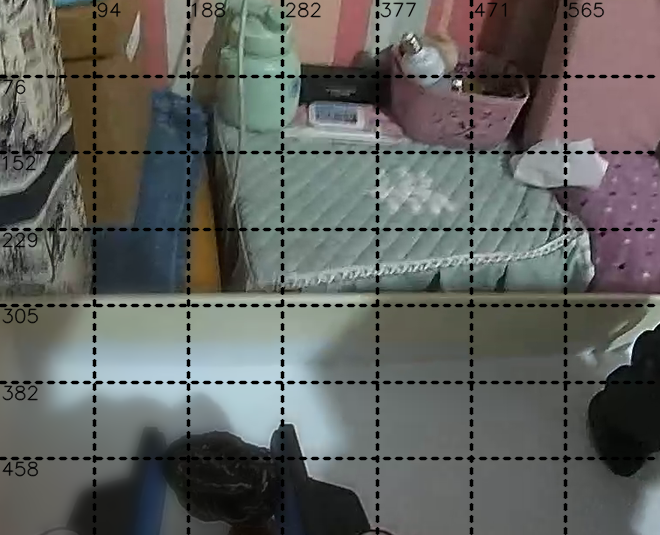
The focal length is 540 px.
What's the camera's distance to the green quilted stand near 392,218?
Approximately 0.655 meters

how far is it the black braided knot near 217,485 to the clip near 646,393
Approximately 0.129 meters

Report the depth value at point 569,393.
Approximately 0.173 meters

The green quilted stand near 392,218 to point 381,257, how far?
Approximately 0.068 meters

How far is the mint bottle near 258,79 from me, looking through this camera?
Approximately 0.663 meters

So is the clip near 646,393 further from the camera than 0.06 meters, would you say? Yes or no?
Yes

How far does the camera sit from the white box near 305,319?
Approximately 0.142 meters

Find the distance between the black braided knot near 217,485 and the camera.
Approximately 0.107 meters

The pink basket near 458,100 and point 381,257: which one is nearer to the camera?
Point 381,257

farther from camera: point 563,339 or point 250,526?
Point 563,339

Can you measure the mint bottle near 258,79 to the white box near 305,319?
Approximately 0.585 meters

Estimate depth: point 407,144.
Approximately 0.759 meters

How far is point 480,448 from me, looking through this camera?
Approximately 0.155 meters

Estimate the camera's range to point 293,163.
Approximately 0.693 meters

